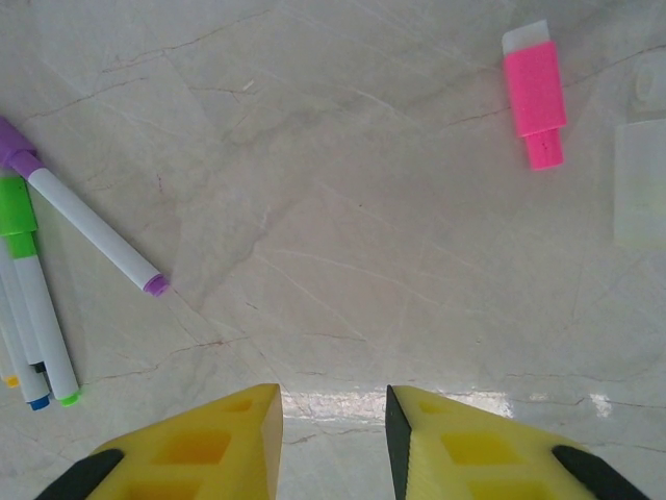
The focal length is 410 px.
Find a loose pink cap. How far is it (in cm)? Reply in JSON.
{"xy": [533, 93], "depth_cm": 11.7}
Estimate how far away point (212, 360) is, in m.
0.17
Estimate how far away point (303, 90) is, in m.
0.14
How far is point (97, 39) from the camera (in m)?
0.16
